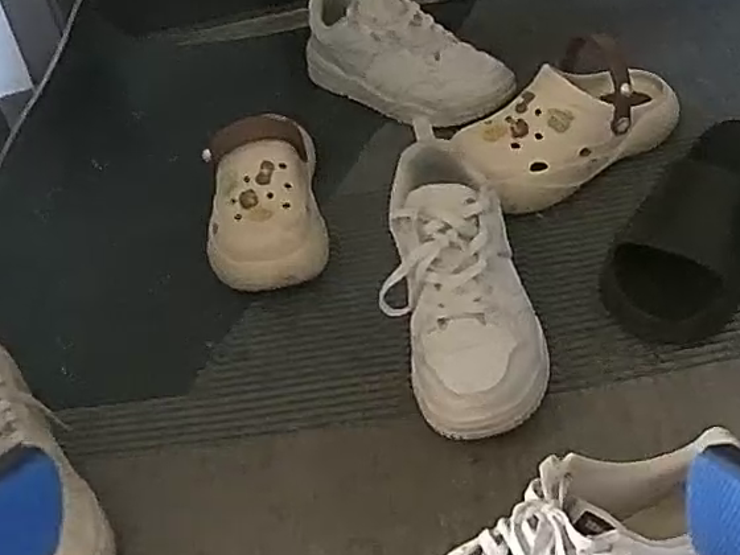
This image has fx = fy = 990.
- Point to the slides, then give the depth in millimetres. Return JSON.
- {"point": [698, 229], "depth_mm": 784}
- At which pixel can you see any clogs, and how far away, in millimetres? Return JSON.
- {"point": [268, 209], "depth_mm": 901}
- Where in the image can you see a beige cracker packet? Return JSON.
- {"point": null}
